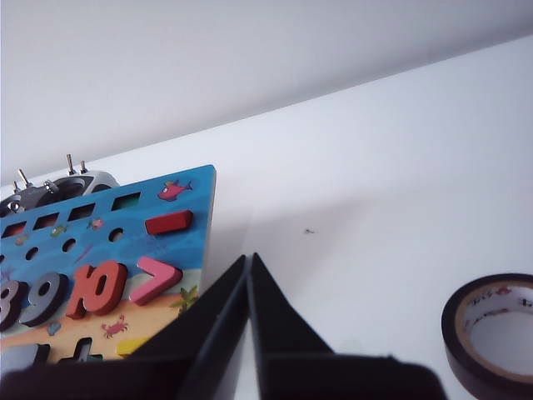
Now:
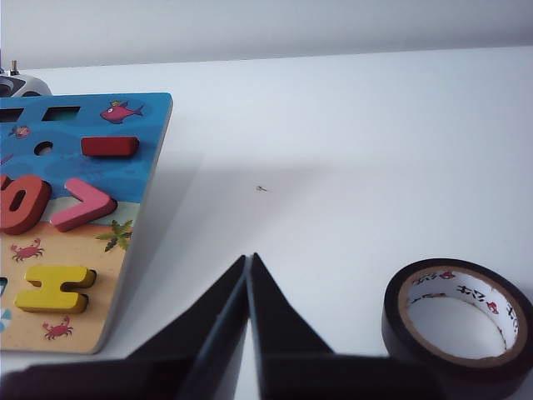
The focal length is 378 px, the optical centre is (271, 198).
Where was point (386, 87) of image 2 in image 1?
[415, 106]
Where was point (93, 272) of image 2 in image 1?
hidden
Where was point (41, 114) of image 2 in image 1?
[110, 205]
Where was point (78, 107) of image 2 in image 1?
[139, 193]
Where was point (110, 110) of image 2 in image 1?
[165, 190]
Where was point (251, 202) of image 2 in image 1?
[301, 248]
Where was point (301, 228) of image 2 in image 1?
[352, 265]
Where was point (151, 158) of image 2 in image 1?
[205, 226]
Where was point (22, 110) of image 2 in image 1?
[94, 205]
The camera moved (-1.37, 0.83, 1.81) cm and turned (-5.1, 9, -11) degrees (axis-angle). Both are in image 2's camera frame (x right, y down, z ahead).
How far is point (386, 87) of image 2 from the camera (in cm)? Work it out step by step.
Same point in image 1: (415, 106)
Lens distortion: small
Without the rotation = (415, 106) rotated by (5.1, -9, 11) degrees = (370, 98)
Parallax in x = 370 - 386 = -16 px
Pixels from centre = 370 - 271 = 99 px
Depth = (focal length * move right - pixels from centre * move ahead) / parallax = (378 * (-1.37) - 99 * 1.81) / (-16) = (-517.86 - 179.19) / (-16) = -697.05 / (-16) = 43.6 cm
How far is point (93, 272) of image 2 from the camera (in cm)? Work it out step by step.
Same point in image 1: hidden, so can't triangulate
Depth ≈ 20.4 cm
